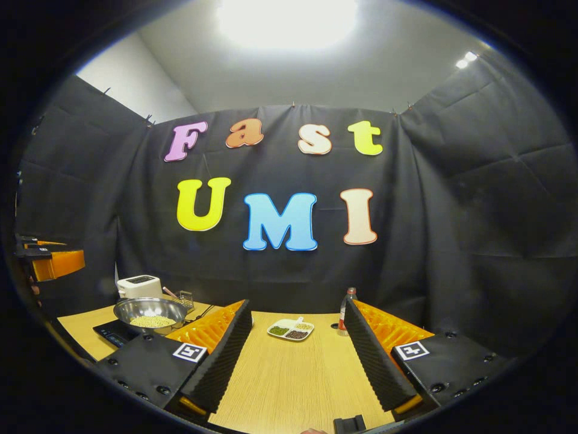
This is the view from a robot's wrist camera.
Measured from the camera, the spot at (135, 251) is 90.1 cm away.
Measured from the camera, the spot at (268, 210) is 96.3 cm away.
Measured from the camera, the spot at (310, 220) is 93.7 cm away.
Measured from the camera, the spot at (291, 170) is 103.5 cm away.
